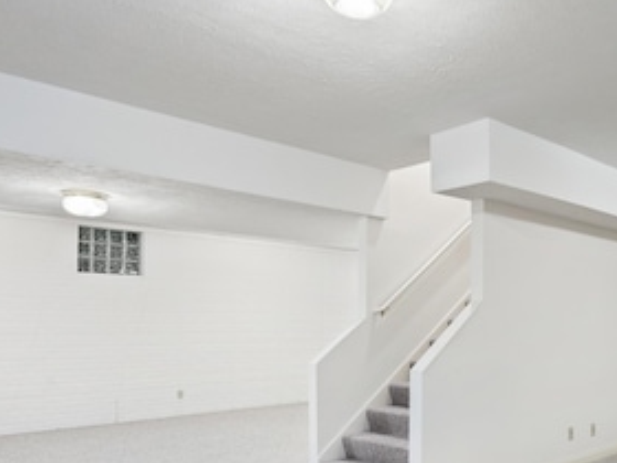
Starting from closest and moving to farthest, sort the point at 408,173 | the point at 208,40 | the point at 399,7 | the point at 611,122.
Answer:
the point at 399,7, the point at 208,40, the point at 611,122, the point at 408,173

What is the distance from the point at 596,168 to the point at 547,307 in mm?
1167

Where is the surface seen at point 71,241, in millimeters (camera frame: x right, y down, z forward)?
(-2607, 167, 7553)

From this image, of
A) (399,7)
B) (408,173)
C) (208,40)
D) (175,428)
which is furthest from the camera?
(175,428)

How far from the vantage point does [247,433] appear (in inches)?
263

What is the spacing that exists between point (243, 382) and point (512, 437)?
4923mm

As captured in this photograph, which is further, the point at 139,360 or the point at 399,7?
the point at 139,360

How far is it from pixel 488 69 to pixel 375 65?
57 cm

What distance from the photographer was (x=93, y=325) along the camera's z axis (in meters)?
7.60

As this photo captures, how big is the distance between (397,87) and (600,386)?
3.57 m

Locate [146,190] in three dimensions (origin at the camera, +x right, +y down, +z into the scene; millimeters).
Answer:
(-1145, -269, 4856)

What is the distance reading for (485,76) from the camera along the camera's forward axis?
3.19 metres

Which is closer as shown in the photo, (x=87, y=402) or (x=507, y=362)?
(x=507, y=362)

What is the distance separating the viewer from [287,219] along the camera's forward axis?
18.9ft

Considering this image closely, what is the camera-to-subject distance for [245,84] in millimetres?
3580

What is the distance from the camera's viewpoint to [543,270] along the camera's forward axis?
15.6ft

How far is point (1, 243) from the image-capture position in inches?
280

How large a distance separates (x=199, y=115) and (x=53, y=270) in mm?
4041

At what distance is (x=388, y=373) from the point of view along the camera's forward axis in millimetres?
5278

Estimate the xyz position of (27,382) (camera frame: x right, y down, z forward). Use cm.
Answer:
(-296, 167, 707)

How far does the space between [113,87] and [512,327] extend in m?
3.07

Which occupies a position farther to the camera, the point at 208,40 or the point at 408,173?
the point at 408,173

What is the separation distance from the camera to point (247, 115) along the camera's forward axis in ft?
13.5
